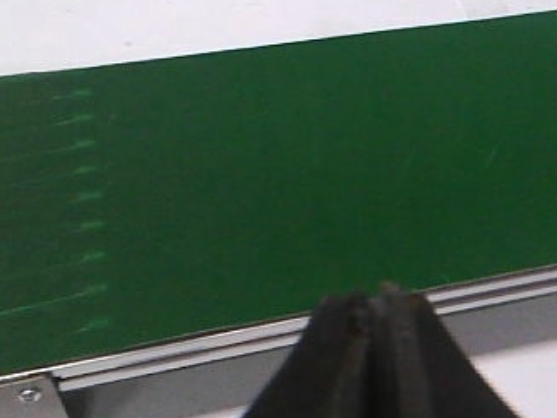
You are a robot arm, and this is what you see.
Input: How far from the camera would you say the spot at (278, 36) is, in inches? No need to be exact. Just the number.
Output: 20
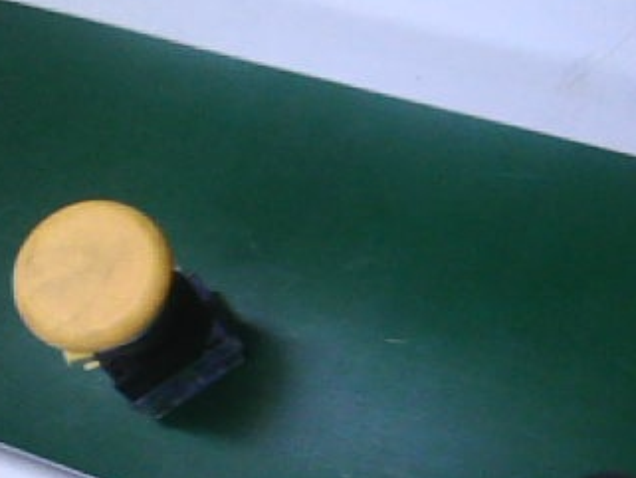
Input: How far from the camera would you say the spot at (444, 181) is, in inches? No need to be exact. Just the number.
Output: 12
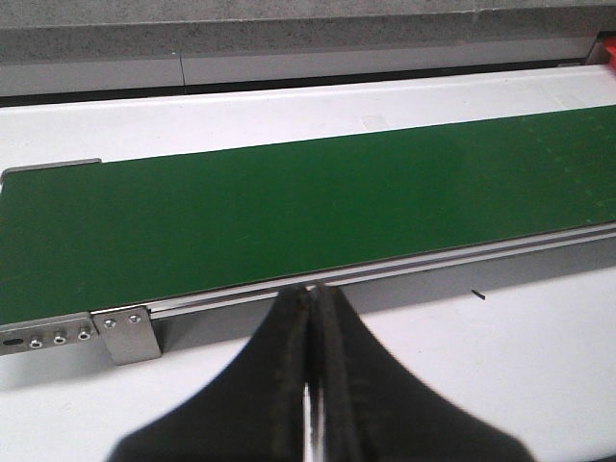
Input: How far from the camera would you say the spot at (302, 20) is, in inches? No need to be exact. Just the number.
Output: 22
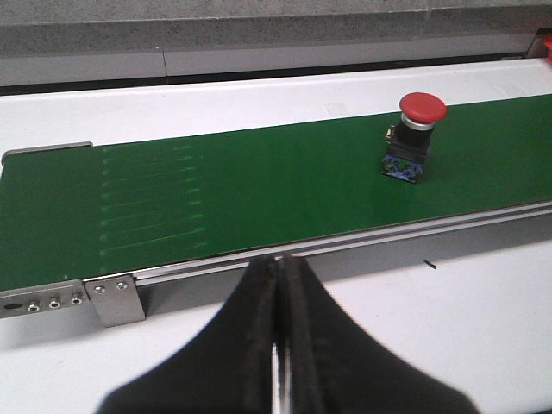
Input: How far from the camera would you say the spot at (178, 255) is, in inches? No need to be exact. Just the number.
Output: 13
